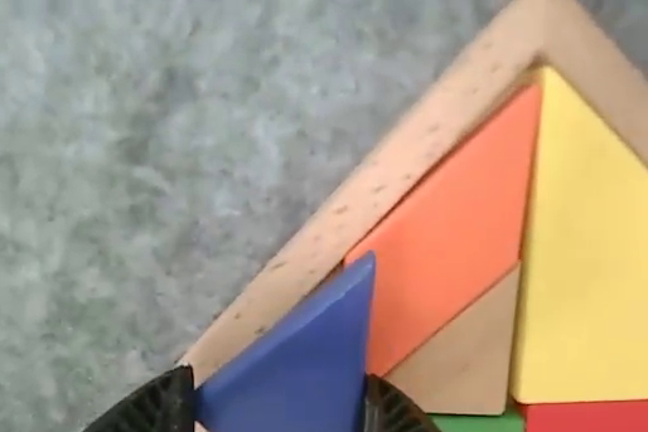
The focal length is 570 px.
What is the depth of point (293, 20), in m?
0.120
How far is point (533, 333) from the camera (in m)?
0.122
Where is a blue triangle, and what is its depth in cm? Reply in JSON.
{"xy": [283, 406], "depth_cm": 12.1}
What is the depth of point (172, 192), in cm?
12.9
